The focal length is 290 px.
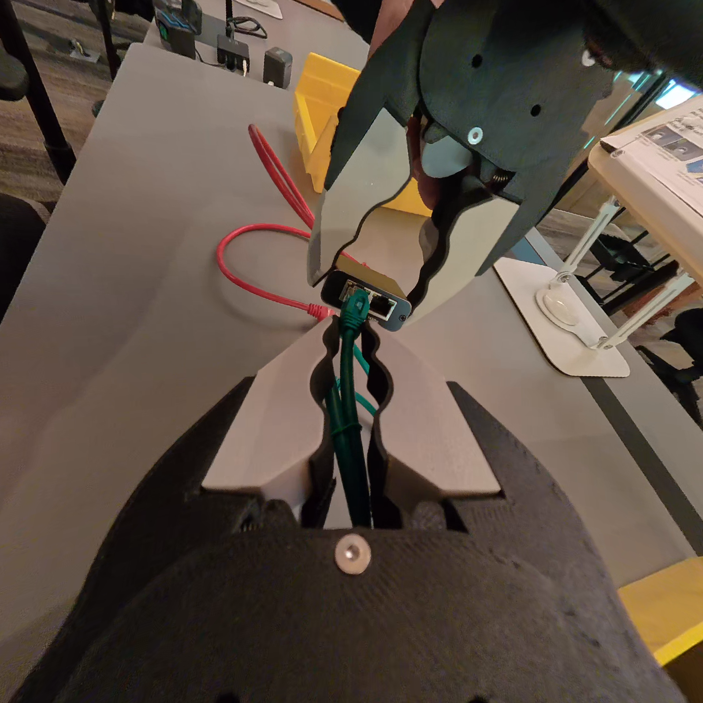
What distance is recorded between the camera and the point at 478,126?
122 mm

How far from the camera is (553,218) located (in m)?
2.914

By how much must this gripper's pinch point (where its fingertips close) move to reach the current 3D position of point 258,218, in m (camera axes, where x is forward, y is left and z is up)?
(0.202, 0.112, 0.145)

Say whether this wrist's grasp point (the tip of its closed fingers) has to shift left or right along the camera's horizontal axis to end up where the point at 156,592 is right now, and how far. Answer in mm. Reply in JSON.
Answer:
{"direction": "left", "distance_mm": 30}

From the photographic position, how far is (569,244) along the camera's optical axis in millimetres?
2675

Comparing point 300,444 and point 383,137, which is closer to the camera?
point 300,444

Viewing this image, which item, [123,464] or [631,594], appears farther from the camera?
[631,594]

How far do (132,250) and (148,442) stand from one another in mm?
184

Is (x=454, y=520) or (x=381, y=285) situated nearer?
(x=454, y=520)

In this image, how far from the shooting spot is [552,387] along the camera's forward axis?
359 millimetres

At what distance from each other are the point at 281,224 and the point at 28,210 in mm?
244

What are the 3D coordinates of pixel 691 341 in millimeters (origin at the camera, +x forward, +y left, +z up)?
(1373, -1581, 45)

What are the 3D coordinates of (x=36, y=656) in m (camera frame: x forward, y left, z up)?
(0.134, 0.144, -0.139)

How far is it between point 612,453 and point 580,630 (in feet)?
1.300

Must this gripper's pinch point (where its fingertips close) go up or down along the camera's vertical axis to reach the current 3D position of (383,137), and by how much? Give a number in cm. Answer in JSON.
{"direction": "up", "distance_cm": 7.8}

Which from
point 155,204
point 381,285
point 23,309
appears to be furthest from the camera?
point 155,204

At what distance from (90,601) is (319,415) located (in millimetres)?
52

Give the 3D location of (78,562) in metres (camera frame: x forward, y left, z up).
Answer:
(0.154, 0.143, -0.111)

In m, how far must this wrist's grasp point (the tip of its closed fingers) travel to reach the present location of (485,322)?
0.295

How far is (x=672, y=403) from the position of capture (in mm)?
427

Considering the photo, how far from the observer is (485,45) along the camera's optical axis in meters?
0.107

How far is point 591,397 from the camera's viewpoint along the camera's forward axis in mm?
374

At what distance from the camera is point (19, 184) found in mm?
1126

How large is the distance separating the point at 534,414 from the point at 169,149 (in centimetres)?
54.0

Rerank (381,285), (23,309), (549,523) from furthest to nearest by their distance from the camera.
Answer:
(23,309) > (381,285) > (549,523)

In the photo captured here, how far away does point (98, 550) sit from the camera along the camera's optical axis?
0.523ft

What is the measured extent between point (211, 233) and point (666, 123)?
1.875 ft
